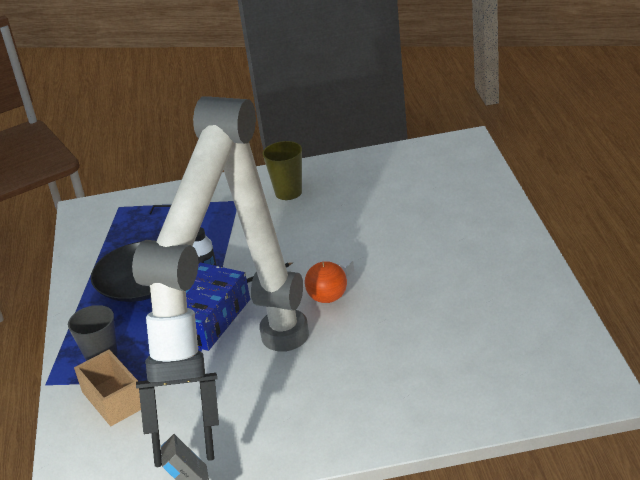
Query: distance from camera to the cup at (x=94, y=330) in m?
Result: 1.91
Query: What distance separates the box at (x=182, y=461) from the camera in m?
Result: 1.51
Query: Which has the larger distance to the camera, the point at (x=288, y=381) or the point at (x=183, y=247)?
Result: point at (x=288, y=381)
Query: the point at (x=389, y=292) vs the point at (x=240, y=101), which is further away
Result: point at (x=389, y=292)
